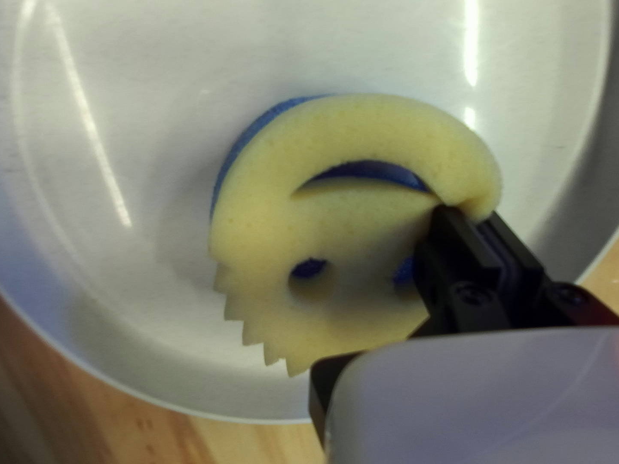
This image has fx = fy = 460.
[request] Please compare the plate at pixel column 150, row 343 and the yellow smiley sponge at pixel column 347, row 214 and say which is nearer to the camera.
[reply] The yellow smiley sponge.
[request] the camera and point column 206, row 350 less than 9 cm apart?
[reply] Nope.
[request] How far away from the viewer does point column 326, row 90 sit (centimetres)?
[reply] About 16.5 cm.
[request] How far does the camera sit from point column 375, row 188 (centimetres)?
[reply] About 14.3 cm.
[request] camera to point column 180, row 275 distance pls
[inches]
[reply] About 7.2 in.
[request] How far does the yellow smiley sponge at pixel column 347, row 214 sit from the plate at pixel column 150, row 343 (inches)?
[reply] About 4.1 in.
